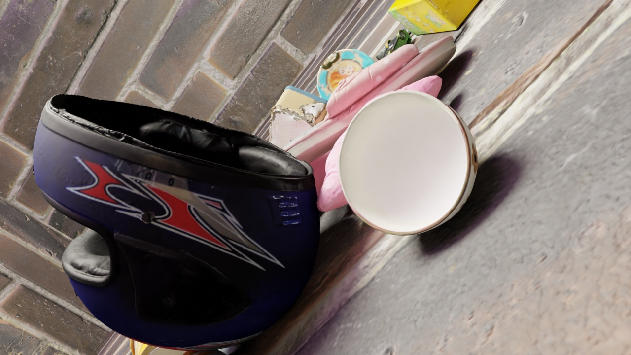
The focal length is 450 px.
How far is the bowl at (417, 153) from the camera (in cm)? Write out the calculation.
Opposite edges: (407, 90), (407, 234)
Actual size: about 12.0 cm
Apparent size = 234 - 90 = 144 px
Depth = focal length * actual size / apparent size = 450 * 12.0 / 144 = 37.5 cm
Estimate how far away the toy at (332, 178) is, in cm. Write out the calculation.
Opposite edges: (431, 76), (319, 210)
Actual size: about 19.7 cm
Apparent size = sqrt((431 - 319)^2 + (210 - 76)^2) = 175 px
Depth = focal length * actual size / apparent size = 450 * 19.7 / 175 = 50.7 cm
